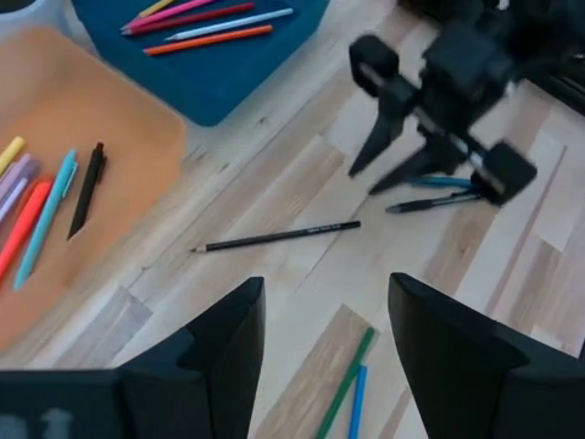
Subtracting the depth of the spot at (53, 281) from that of the spot at (377, 267) gives 3.8 inches.
From the pencil at (279, 235) to the spot at (107, 198) it is 6.8 inches.
Measured in 3D, the distance from the spot at (59, 222) to the spot at (154, 317) is 5.0 inches.
